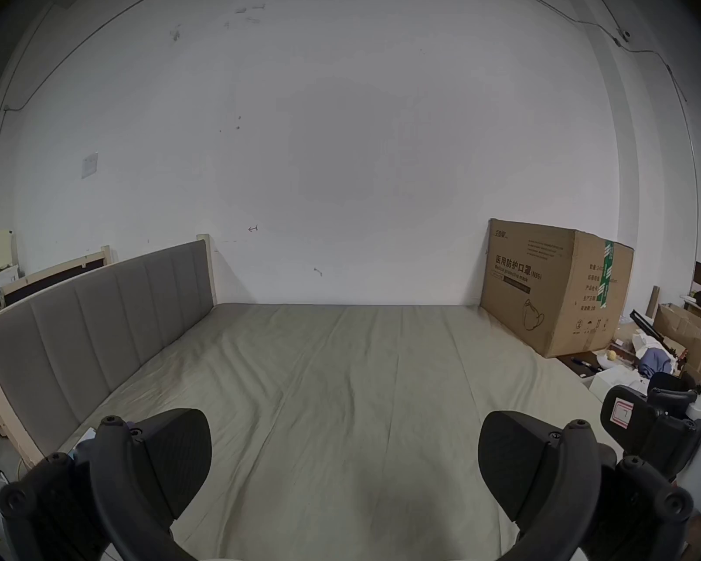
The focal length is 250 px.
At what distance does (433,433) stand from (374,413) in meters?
0.150

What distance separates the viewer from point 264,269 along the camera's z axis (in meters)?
1.243

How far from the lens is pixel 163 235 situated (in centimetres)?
116.8

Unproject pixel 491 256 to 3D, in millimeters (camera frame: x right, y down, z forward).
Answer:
(771, -141, 1218)

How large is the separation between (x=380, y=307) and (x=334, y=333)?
361mm

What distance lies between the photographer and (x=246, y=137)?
1065 mm

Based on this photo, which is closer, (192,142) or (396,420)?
(396,420)

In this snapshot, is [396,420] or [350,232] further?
[350,232]

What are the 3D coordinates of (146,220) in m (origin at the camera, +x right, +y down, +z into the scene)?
(-1.224, -0.383, 1.135)

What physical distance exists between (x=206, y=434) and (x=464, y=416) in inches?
24.01

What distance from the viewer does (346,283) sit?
1.275 metres

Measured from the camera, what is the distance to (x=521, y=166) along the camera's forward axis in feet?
3.660

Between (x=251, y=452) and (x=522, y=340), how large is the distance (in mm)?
1070

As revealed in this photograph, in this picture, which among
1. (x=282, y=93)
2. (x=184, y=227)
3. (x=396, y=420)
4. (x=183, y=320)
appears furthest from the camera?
(x=184, y=227)

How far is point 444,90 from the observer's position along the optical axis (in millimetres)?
1013

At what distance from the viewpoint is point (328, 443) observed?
445 millimetres

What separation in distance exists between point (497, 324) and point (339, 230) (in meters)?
0.898

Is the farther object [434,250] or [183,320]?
[434,250]

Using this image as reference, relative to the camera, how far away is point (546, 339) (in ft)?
2.458

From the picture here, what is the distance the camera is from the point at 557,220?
119.3cm

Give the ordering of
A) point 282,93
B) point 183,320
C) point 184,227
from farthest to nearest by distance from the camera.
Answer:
point 184,227
point 282,93
point 183,320

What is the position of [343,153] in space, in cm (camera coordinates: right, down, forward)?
(-3.3, -62.0, 110.9)

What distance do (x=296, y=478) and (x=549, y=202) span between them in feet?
5.845
